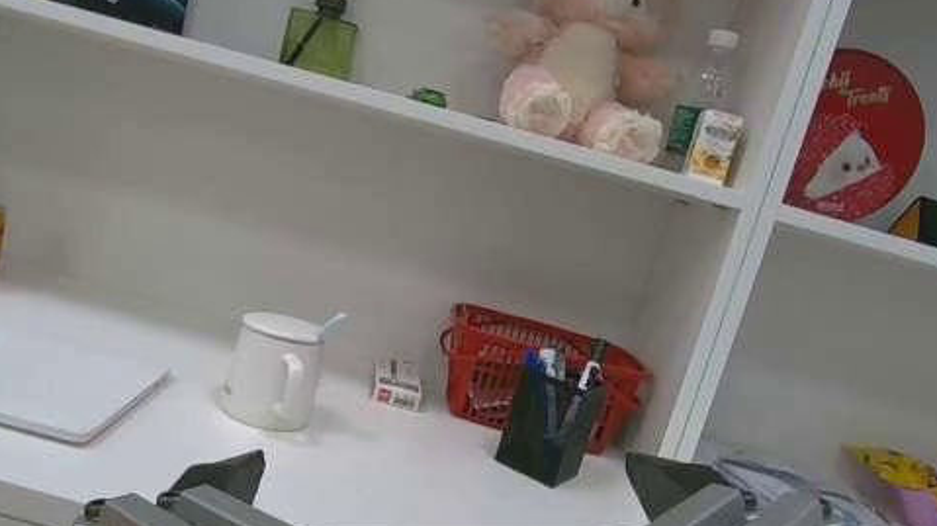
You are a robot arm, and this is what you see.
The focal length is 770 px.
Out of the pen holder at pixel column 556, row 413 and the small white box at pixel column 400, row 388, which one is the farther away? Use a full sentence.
Comparing how far the pen holder at pixel column 556, row 413 and the small white box at pixel column 400, row 388 are from the camera, the farther is the small white box.
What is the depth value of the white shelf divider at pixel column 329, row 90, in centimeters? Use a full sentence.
From the lens, the white shelf divider at pixel column 329, row 90 is about 72.5cm away.
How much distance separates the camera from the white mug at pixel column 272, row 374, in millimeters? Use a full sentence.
The white mug at pixel column 272, row 374 lies at roughly 723mm from the camera.
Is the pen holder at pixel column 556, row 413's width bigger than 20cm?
no
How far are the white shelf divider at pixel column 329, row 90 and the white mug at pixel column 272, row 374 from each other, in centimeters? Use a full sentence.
From the white shelf divider at pixel column 329, row 90 to the white mug at pixel column 272, row 374 it is 27.4cm.
